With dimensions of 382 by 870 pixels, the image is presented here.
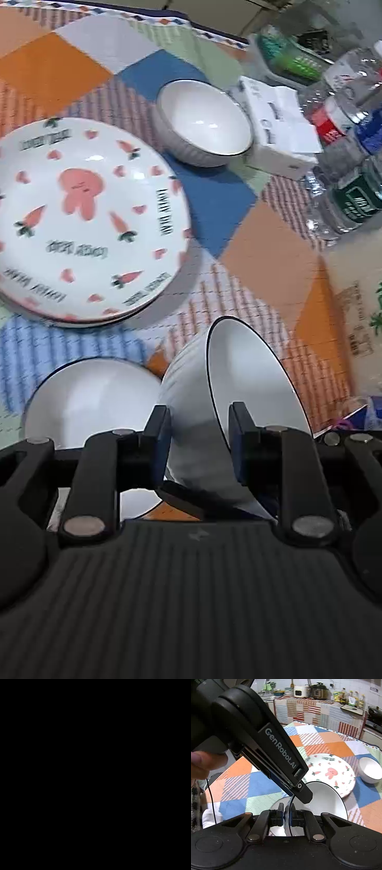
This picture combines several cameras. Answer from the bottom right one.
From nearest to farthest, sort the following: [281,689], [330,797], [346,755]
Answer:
[330,797] → [346,755] → [281,689]

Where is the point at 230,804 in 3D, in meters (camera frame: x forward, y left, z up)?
(0.353, 0.207, -0.108)

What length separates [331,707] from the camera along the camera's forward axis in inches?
42.25

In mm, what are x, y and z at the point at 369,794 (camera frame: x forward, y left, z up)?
(316, -306, -69)

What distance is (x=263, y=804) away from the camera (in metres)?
0.345

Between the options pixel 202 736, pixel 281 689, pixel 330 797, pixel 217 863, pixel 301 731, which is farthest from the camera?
pixel 281 689

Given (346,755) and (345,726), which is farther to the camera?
(345,726)

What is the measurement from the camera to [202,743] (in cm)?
7.2

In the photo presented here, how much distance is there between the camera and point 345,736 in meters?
0.572

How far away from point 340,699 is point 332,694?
0.205 metres

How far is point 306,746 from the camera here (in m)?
0.529

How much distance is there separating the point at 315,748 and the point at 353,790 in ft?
0.882

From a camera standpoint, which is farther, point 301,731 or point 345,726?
point 345,726

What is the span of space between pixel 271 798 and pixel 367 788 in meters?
0.362

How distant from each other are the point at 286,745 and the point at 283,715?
1.781 metres

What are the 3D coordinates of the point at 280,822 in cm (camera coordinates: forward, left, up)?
(9.6, 0.6, -4.5)

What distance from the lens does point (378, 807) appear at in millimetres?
276

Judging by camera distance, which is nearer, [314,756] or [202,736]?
[202,736]

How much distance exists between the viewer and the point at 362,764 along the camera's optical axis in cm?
36.8

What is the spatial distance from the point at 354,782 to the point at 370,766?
0.153 m

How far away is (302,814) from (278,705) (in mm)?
1823

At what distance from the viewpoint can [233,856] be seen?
0.115 ft

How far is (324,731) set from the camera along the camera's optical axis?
0.627 metres
